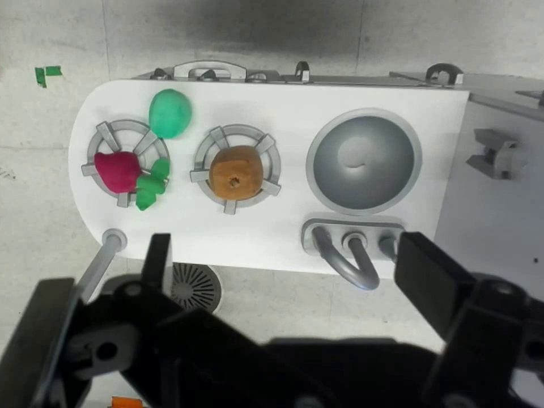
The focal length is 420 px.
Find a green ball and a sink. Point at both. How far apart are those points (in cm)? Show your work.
Green ball: at (169, 113), depth ≈ 56.7 cm
Sink: at (362, 161), depth ≈ 62.7 cm
Gap across the image ≈ 29.1 cm
Depth gap = 62.7 - 56.7 = 6.0 cm
Total distance = sqrt(gap across the image^2 + depth gap^2) = sqrt(29.1^2 + 6.0^2) = 29.7 cm
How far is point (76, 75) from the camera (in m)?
1.09
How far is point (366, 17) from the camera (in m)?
0.96
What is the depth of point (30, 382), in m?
0.08
